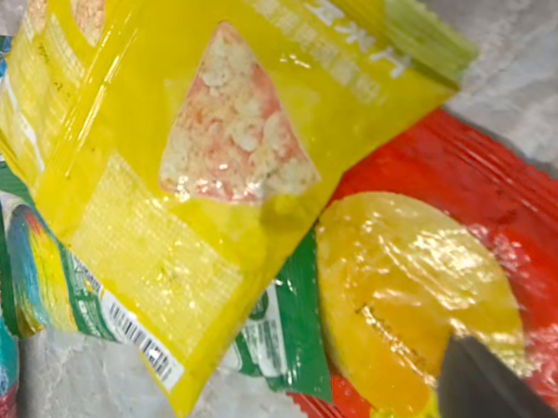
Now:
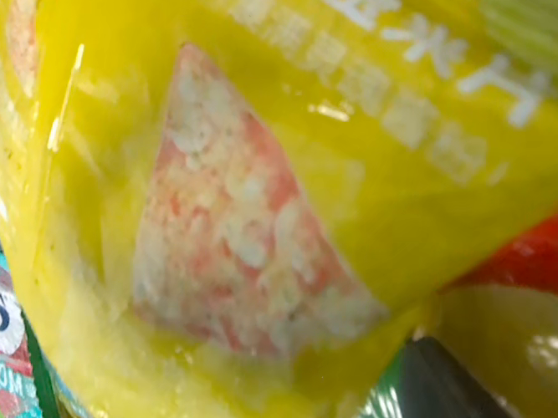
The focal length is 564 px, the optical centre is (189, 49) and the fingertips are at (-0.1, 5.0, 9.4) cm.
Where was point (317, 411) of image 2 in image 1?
[269, 242]
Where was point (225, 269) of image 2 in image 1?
[229, 153]
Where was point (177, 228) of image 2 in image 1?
[199, 130]
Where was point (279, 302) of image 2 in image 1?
[262, 168]
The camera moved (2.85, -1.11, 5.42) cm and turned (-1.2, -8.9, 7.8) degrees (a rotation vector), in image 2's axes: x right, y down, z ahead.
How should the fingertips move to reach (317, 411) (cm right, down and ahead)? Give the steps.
Same point in image 1: (269, 242)
Lens distortion: small
Without the rotation = (269, 242) rotated by (1.2, 8.9, -7.8) degrees = (386, 217)
Parallax in y = 217 - 411 = -194 px
Pixels from centre = 217 - 49 = 168 px
Depth = (focal length * move down - pixels from centre * move ahead) / parallax = (564 * (-1.11) - 168 * 5.42) / (-194) = (-626.04 - 910.56) / (-194) = -1536.6 / (-194) = 7.9 cm
Right of the camera ~ 1.8 cm
Down from the camera ~ 4.8 cm
From the fingertips = (right, down, depth) - fingertips = (1.8, 4.8, 7.9) - (-0.1, 5.0, 9.4) = (1.9, -0.2, -1.5) cm
Would the fingertips close on that exact spot? yes
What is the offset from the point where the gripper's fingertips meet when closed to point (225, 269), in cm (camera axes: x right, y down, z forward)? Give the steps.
Same point in image 1: (229, 153)
Lens distortion: small
Without the rotation = (229, 153) rotated by (1.2, 8.9, -7.8) degrees = (332, 131)
Parallax in y = 131 - 269 = -138 px
Pixels from centre = 131 - 49 = 82 px
Depth = (focal length * move down - pixels from centre * move ahead) / parallax = (564 * (-1.11) - 82 * 5.42) / (-138) = (-626.04 - 444.44) / (-138) = -1070.48 / (-138) = 7.8 cm
Right of the camera ~ 0.5 cm
Down from the camera ~ 2.8 cm
From the fingertips = (right, down, depth) - fingertips = (0.5, 2.8, 7.8) - (-0.1, 5.0, 9.4) = (0.6, -2.2, -1.6) cm
Would the fingertips close on that exact spot? no
